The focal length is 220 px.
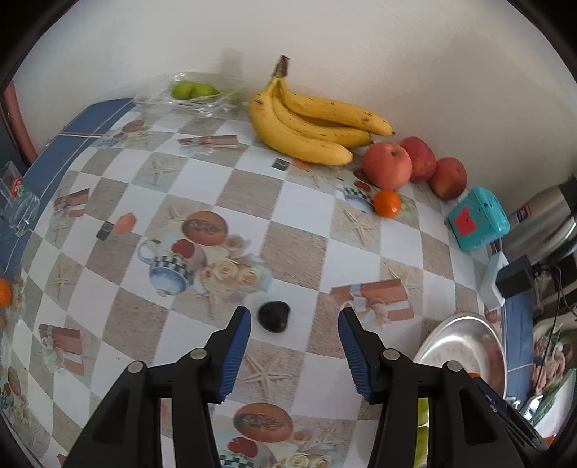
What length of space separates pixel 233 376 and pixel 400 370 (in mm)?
64

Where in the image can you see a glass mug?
(16, 202)

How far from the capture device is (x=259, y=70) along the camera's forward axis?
0.290 meters

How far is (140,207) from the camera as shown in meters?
0.215

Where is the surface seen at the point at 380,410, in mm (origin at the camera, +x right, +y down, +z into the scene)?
(88, 159, 169)

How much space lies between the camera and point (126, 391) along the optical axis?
0.049 metres

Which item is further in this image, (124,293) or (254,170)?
(254,170)

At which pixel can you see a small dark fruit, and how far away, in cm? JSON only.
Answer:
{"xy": [273, 316], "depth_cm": 17.8}

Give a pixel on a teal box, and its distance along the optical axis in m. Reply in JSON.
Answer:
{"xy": [478, 218], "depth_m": 0.237}

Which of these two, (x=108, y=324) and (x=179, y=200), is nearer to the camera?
(x=108, y=324)

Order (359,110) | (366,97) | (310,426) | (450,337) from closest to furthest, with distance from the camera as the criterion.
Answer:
(310,426), (450,337), (359,110), (366,97)

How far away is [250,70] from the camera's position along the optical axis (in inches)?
11.47

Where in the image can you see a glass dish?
[188, 95]

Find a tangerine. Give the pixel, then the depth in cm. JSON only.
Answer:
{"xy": [387, 203], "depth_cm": 24.8}

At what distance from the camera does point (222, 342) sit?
8.4 cm

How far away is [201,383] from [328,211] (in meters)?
0.227

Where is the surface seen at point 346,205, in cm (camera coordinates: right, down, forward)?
(6.7, -6.0, 26.5)

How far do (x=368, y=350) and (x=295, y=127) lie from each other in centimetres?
30.0

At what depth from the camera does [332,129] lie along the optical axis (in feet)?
0.935

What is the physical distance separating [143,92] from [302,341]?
0.509 m

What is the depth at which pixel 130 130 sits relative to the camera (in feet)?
0.890

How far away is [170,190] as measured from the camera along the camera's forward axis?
0.230 meters
